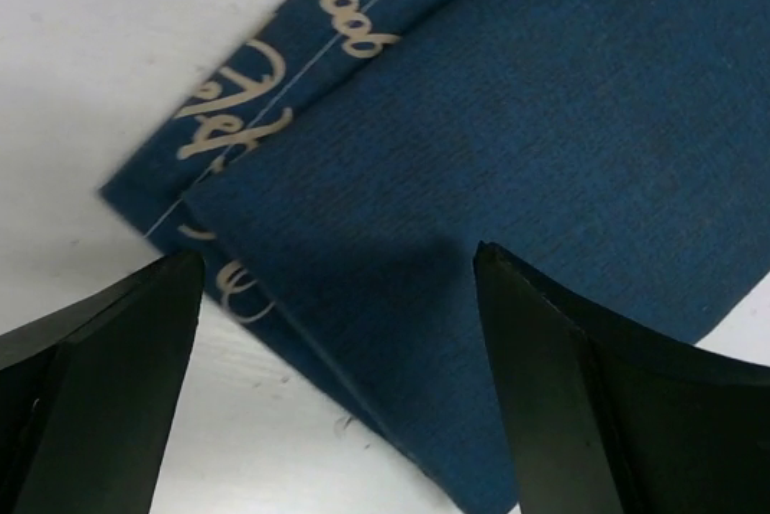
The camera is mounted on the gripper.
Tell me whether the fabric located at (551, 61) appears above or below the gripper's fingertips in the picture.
Above.

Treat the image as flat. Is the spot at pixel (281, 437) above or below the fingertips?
Below.

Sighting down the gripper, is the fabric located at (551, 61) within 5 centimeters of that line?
No.

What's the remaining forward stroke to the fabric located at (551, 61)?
62 millimeters.

